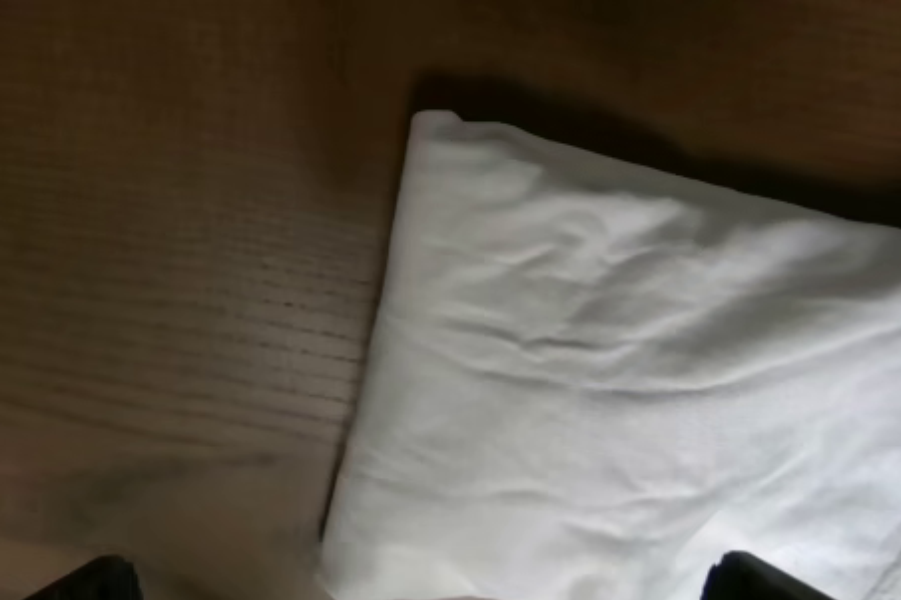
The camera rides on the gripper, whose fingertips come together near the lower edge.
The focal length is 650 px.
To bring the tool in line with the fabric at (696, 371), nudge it right.
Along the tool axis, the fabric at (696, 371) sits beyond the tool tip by 7.9 cm.
